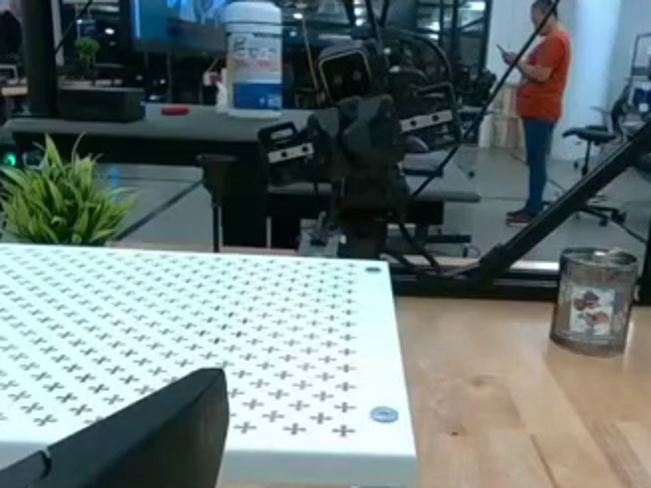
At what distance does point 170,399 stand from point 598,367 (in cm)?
56.3

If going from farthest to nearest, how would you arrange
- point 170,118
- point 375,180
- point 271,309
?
point 170,118
point 375,180
point 271,309

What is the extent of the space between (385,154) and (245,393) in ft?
1.21

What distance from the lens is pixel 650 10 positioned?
426.8 cm

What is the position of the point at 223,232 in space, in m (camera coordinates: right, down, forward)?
(-0.171, -0.020, 1.138)

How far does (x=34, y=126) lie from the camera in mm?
1142

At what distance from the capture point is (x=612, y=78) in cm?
441.3

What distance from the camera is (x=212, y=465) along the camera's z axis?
3.91 inches

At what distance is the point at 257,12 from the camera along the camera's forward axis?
4.199 ft

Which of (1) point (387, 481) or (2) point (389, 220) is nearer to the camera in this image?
(1) point (387, 481)

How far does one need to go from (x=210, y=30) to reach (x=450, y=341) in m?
0.93

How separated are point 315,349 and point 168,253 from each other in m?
0.17

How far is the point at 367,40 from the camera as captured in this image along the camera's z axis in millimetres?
611

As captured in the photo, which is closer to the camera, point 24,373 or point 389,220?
point 24,373

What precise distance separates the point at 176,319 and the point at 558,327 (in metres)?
0.45

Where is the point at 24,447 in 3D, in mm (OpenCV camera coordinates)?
(-90, 62, 201)

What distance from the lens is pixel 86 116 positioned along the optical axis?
1.15 meters

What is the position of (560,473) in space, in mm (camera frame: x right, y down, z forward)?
(159, 155, 416)

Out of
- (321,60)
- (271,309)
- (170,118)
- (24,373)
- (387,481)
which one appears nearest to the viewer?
(387,481)

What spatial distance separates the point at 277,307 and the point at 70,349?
0.313ft

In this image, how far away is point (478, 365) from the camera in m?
0.58

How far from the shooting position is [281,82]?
1315 mm

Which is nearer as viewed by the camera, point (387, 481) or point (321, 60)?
point (387, 481)
